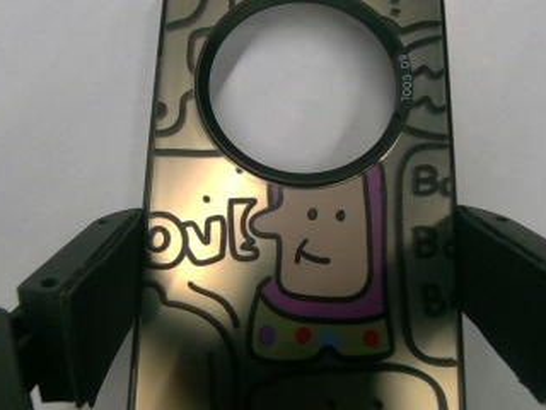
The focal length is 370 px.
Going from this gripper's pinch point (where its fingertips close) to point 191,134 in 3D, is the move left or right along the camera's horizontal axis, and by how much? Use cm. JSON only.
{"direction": "left", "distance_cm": 2.5}

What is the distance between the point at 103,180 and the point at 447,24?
0.112 m

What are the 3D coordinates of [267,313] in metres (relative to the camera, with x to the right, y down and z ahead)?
(-0.001, 0.024, 0.081)

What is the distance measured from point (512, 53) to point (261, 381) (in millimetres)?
116

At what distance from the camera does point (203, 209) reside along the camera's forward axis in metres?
0.085

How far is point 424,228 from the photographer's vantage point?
0.086m

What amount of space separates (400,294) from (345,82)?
0.200ft

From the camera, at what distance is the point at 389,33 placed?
102mm

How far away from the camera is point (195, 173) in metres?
0.086

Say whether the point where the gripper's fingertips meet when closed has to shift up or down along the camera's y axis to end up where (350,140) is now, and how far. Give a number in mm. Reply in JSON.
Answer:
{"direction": "up", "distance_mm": 25}

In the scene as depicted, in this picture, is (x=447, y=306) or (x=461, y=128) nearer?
(x=447, y=306)

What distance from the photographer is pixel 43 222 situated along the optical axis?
9.9 cm

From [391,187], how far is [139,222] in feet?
0.199

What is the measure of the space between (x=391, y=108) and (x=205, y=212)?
6.3 centimetres

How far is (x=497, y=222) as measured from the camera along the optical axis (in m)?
0.079

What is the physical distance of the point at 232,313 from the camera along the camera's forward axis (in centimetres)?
8.1

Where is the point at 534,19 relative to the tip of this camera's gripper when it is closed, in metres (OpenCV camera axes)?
(0.073, -0.062, 0.001)

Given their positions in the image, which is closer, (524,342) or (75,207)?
(524,342)

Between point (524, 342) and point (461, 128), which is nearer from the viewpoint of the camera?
point (524, 342)

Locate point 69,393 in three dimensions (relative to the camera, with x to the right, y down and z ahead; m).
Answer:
(-0.034, 0.031, 0.059)

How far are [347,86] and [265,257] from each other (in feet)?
0.189

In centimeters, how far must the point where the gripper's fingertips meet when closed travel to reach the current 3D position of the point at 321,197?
2.8

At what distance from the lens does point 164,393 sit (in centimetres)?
7.8

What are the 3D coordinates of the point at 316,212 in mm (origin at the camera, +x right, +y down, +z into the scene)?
(10, 2, 87)

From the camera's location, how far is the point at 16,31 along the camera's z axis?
10.8 centimetres
